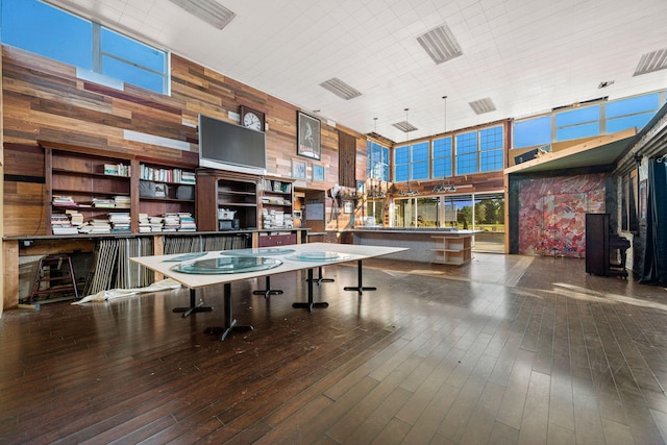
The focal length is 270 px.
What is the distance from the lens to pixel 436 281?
4742 millimetres

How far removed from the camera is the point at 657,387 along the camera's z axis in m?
1.72

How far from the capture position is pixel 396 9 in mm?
4301

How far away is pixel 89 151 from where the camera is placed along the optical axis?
398cm

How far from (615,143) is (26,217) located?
980 cm

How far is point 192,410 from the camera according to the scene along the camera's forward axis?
152cm

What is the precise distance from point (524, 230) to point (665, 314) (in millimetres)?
6001

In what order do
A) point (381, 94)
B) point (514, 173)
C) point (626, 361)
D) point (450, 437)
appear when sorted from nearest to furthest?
point (450, 437) < point (626, 361) < point (381, 94) < point (514, 173)

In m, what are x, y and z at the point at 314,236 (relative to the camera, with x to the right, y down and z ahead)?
(-0.60, 0.42, 8.38)

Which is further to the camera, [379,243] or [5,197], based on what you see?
[379,243]

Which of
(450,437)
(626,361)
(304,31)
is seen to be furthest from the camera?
(304,31)

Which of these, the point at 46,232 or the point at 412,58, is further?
the point at 412,58

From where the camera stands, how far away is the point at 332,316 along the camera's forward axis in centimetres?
306

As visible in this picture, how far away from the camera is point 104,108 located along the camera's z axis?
175 inches

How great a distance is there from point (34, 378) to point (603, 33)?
28.7 feet

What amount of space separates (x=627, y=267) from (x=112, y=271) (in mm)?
9881

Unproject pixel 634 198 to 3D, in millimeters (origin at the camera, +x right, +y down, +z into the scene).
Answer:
(6090, -485, 5445)

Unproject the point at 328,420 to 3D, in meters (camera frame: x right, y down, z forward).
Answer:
(-0.03, 1.06, 1.44)

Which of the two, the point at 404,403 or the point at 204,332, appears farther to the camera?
the point at 204,332

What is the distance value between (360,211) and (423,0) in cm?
689

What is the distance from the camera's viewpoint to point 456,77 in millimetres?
6383

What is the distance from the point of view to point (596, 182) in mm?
7406

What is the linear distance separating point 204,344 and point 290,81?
6.06 m
